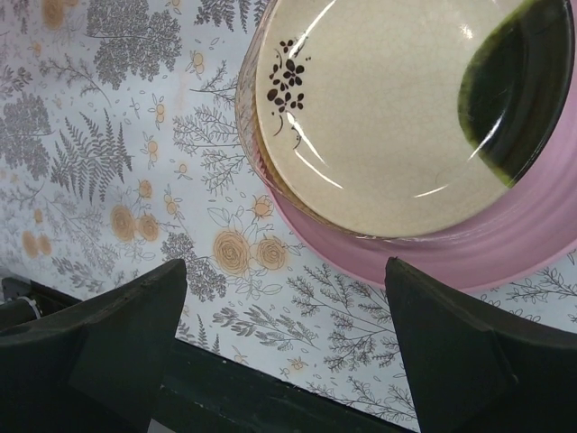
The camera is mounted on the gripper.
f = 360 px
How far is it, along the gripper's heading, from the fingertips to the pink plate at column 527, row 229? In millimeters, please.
About 41 millimeters, forward only.
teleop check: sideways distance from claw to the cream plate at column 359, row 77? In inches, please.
That's 1.5 inches to the right.
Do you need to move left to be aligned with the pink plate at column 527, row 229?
No
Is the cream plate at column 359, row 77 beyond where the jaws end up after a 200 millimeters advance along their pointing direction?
No
